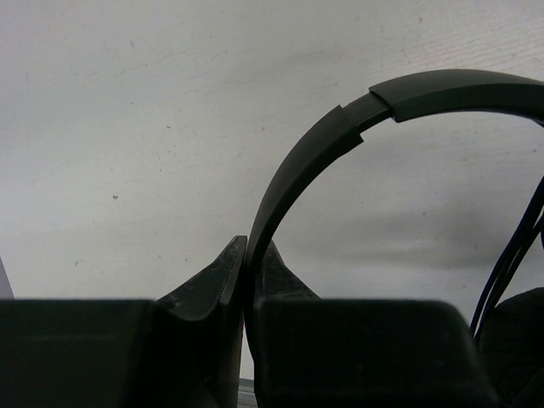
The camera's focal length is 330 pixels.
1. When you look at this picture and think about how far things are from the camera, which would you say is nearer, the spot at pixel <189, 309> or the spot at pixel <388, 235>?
The spot at pixel <189, 309>
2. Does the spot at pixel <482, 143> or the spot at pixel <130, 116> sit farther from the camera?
The spot at pixel <130, 116>
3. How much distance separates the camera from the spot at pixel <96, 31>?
32 cm
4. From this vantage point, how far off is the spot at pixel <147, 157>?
33 cm
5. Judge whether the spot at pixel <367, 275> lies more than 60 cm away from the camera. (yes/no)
No
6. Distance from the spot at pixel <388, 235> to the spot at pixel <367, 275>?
4 cm
